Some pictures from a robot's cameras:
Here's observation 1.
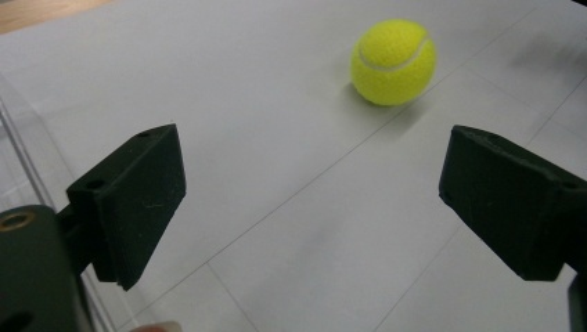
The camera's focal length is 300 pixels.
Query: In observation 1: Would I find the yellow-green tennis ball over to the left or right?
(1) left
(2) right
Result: 2
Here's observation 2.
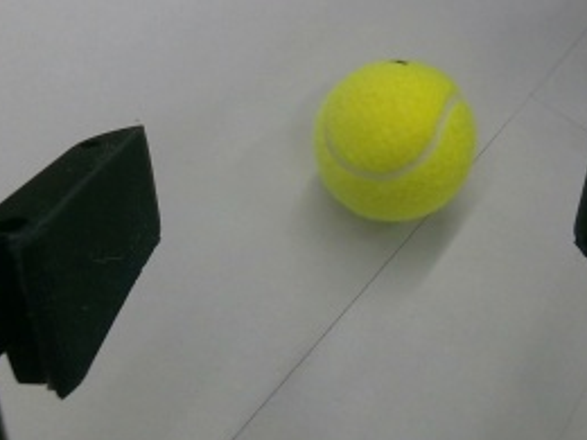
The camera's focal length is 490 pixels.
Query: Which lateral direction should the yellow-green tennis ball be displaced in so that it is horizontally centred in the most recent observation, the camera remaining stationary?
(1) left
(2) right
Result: 1
